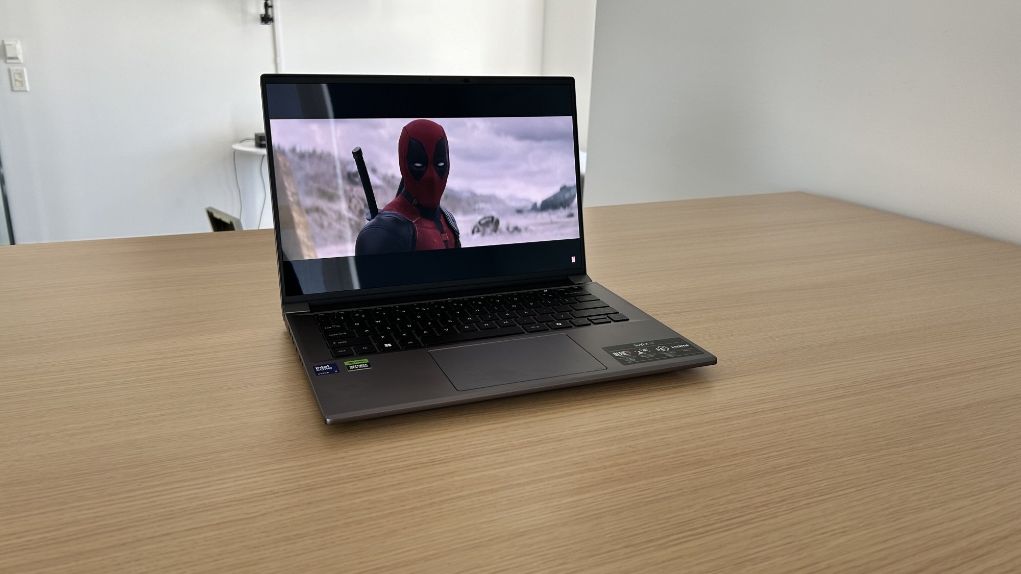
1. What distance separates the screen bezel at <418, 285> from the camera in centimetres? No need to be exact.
78
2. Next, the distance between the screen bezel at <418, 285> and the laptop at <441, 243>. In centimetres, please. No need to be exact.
4
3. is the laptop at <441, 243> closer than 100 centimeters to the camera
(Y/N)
Y
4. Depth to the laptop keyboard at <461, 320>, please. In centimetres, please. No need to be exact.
75
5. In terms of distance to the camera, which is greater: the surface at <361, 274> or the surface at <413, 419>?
surface at <361, 274>
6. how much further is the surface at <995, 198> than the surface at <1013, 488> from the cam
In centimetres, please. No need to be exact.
57
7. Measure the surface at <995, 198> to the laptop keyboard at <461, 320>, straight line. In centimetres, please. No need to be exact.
78
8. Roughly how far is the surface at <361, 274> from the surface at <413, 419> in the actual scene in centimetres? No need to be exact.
18
